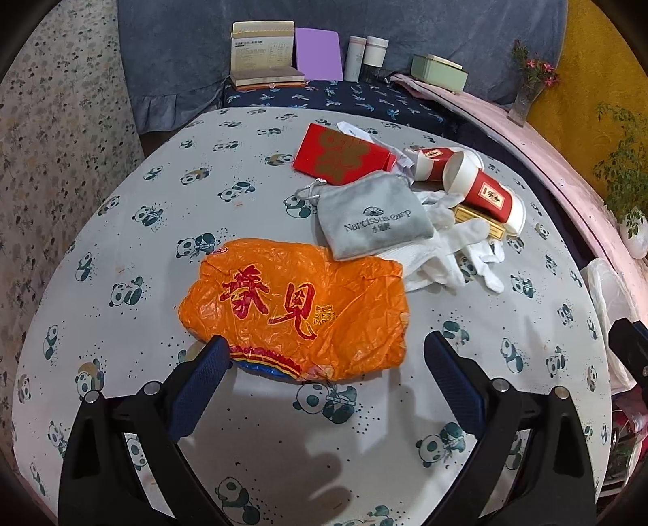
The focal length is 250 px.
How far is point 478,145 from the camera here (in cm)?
64.5

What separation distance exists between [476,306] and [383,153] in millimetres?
159

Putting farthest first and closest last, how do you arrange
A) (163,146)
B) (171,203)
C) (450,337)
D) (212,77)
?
1. (212,77)
2. (163,146)
3. (171,203)
4. (450,337)

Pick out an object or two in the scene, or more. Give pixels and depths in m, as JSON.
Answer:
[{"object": "grey pouch", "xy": [371, 219], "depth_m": 0.163}, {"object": "purple card", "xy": [318, 55], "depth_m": 0.630}, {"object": "red envelope", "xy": [340, 156], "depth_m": 0.229}, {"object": "gold box", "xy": [496, 230], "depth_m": 0.187}, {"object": "booklet", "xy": [263, 53], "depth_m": 0.567}, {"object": "crumpled orange plastic bag", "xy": [300, 312], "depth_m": 0.140}]

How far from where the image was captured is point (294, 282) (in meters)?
0.15

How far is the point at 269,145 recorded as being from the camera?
29.3cm

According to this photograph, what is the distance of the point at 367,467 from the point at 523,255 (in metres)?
0.27

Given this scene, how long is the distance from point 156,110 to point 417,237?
827 mm

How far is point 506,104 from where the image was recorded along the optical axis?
842 millimetres

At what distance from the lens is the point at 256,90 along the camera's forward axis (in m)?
0.54

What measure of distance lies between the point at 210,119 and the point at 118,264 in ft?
1.06

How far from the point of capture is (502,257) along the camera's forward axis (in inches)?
8.22

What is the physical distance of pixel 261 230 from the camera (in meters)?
0.20

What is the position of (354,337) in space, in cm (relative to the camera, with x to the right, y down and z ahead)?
(1.5, 3.9, 12.6)

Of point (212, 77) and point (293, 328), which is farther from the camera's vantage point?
point (212, 77)

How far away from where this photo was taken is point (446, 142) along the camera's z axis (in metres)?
0.38

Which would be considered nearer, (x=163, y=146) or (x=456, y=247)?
(x=456, y=247)

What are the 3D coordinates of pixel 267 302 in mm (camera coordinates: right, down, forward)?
(-32, 22, 136)
